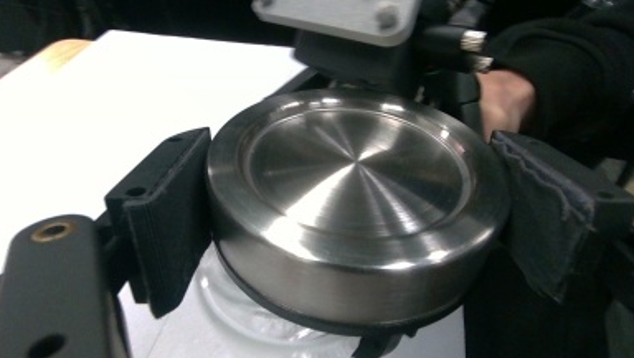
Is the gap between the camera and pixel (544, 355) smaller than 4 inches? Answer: no
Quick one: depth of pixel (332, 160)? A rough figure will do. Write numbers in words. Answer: four inches
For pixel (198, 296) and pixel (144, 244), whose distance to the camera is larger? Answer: pixel (198, 296)
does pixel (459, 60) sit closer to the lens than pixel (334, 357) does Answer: yes
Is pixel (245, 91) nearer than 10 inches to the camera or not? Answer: no
